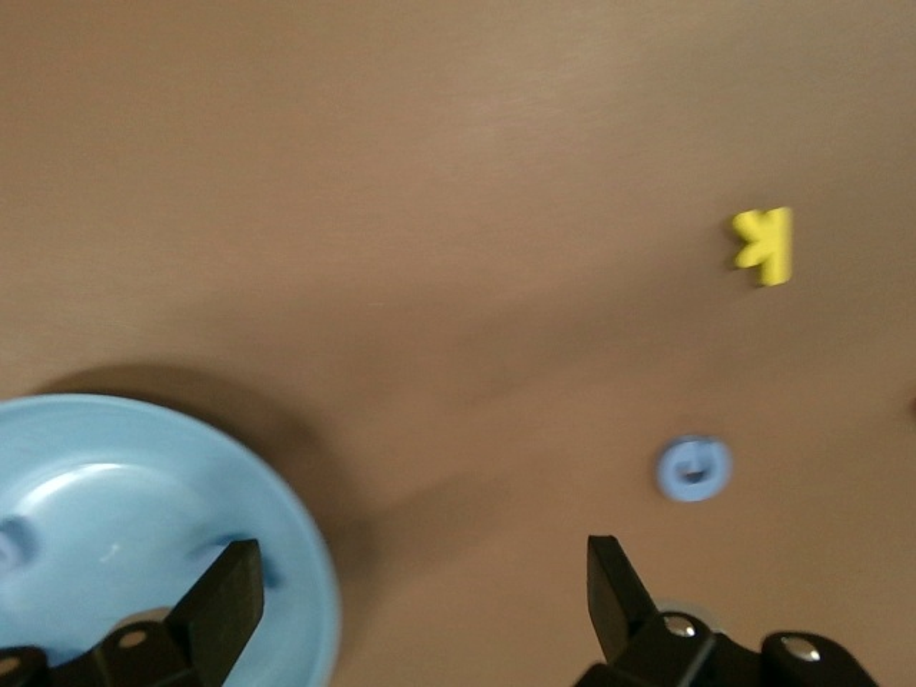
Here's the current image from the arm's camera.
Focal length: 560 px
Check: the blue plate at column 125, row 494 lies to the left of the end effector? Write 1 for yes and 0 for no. 1
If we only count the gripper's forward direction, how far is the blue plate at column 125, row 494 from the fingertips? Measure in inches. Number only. 3.2
